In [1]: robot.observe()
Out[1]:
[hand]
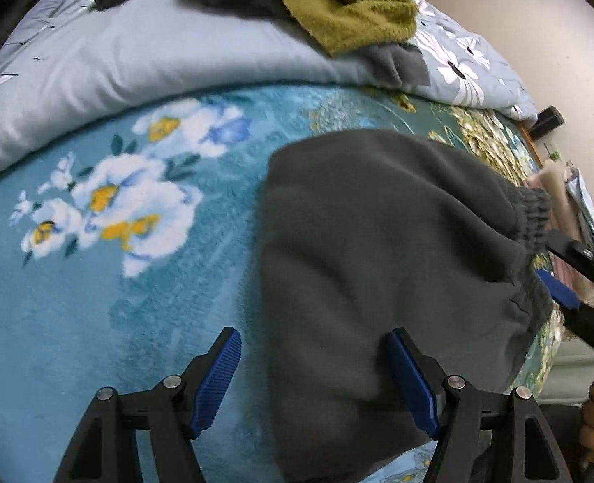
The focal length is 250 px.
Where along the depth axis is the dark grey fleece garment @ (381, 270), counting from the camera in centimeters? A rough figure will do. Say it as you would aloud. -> twelve centimetres
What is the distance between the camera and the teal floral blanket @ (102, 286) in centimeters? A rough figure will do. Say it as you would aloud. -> thirteen centimetres
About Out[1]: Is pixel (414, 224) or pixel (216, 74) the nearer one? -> pixel (414, 224)
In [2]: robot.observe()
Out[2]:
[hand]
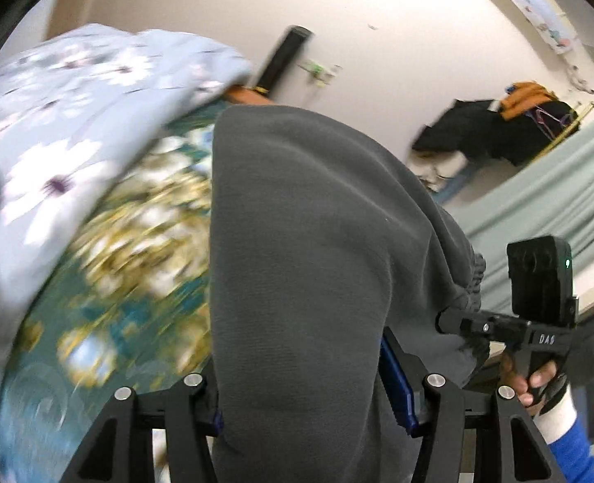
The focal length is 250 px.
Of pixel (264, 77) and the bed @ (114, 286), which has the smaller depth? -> the bed @ (114, 286)
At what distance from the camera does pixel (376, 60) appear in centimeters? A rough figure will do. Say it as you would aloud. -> one hundred twenty-seven centimetres
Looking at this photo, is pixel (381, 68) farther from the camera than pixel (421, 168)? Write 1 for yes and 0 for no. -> 0
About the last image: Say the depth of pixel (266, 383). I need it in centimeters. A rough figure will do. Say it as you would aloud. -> seven centimetres
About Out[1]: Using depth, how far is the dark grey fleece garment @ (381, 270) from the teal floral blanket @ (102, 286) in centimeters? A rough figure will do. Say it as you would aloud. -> seventeen centimetres
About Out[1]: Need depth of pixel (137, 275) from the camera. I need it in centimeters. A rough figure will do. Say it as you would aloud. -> fourteen centimetres
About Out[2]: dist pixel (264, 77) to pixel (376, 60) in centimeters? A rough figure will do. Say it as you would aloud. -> seventy-two centimetres
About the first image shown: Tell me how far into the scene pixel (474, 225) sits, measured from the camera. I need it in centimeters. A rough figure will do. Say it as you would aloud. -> twelve centimetres
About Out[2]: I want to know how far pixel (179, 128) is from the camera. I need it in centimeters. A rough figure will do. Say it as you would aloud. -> forty-nine centimetres
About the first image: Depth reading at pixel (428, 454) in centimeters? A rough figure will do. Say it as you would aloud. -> fourteen centimetres
